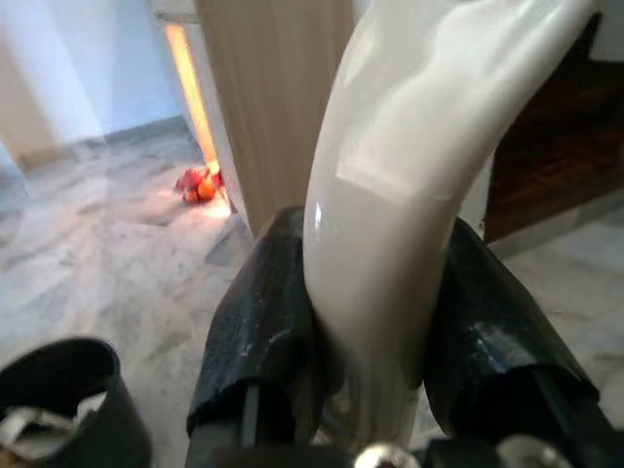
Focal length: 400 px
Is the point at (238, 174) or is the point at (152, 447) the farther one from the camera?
point at (238, 174)
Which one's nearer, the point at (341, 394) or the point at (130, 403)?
point at (341, 394)
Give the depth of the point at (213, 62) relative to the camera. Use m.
1.018
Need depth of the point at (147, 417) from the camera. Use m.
0.933
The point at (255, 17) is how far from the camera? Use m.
1.003
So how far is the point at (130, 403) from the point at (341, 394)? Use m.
0.909
